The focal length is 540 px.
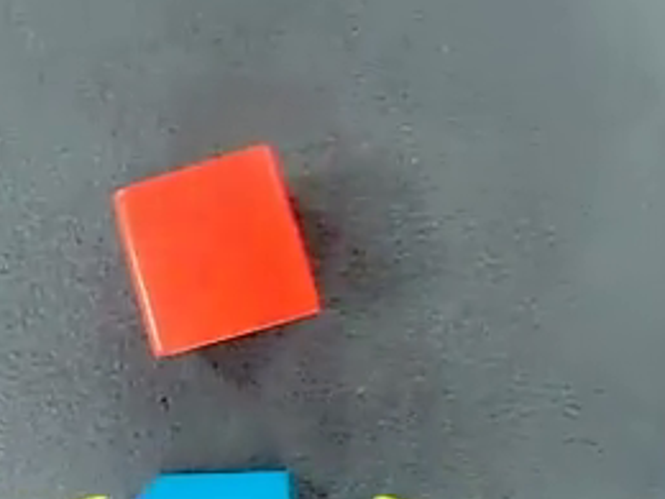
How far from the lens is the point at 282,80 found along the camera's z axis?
0.400ft

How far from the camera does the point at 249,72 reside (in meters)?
0.121

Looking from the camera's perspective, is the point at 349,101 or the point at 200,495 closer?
the point at 200,495

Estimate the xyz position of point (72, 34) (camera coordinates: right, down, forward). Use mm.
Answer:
(-64, -57, 120)

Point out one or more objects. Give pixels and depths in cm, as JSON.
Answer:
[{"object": "red cube", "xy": [218, 249], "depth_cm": 8.5}]

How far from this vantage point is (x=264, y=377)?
112mm

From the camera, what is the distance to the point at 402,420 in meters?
0.114

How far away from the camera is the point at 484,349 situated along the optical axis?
4.61 inches

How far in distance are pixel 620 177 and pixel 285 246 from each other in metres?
0.094

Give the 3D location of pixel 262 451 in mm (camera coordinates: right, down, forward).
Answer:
(-15, 43, 110)

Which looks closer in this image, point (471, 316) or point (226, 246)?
point (226, 246)

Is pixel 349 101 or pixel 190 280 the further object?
pixel 349 101

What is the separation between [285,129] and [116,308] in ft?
0.180

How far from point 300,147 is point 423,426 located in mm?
67

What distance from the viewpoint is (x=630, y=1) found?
13.6 cm

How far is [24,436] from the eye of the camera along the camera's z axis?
0.346 feet

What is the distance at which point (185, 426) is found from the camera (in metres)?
0.109

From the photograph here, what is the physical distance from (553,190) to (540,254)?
0.64 inches
